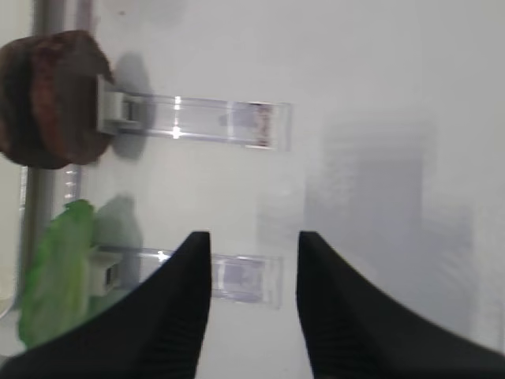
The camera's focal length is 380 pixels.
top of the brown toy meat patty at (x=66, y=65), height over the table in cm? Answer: It reaches 9.4 centimeters.
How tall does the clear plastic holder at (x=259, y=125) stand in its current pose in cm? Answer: Its top is 4.5 centimeters up.
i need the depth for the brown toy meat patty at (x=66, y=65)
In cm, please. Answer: Somewhere near 23.0 centimeters.
